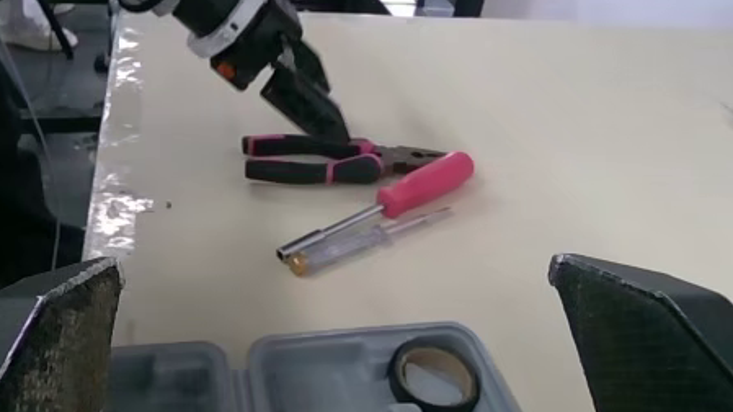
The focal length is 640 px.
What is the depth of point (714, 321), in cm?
7.0
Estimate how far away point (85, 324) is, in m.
0.085
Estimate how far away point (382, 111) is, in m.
0.557
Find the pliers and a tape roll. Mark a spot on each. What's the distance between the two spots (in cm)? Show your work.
Pliers: at (361, 161), depth ≈ 44.9 cm
Tape roll: at (433, 353), depth ≈ 32.4 cm
Offset in the image plane ≈ 11.4 cm
Depth offset = 44.9 − 32.4 = 12.5 cm
Straight-line distance = √(offset in the image plane² + depth offset²) = √(11.4² + 12.5²) = 16.9 cm
